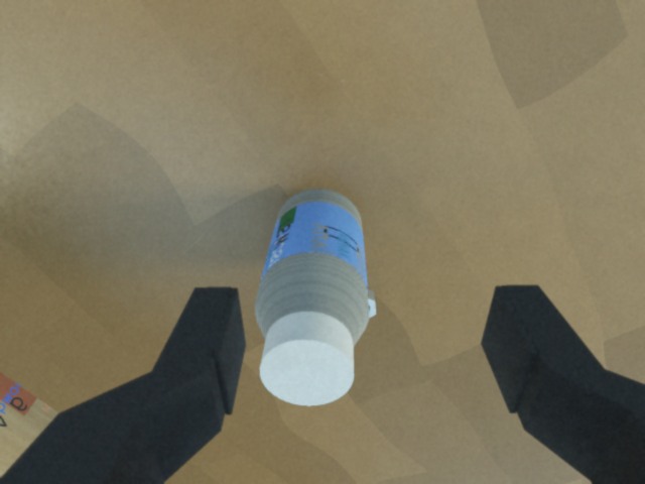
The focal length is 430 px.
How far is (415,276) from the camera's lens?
23.2 cm

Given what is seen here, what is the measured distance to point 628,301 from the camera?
0.775 ft

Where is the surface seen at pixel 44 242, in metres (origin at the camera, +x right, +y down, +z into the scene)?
(-0.147, 0.000, 0.229)

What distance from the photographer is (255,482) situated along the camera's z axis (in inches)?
13.42

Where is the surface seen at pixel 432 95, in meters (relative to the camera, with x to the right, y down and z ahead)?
(0.047, -0.062, 0.183)

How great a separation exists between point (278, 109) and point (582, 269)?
0.175 meters

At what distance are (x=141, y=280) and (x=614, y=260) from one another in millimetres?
252

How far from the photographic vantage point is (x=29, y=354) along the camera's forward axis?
274 millimetres

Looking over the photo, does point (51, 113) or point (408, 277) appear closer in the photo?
point (51, 113)

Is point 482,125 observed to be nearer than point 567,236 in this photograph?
Yes

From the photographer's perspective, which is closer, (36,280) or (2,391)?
(36,280)

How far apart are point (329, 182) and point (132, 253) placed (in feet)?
0.372

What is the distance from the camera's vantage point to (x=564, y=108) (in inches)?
7.25

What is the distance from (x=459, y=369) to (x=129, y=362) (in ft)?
0.681

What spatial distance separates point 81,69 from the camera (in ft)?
0.600

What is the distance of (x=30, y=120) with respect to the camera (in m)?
0.195

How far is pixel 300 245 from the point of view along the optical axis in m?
0.164

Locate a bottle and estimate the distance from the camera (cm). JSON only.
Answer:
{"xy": [312, 298], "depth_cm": 14.4}
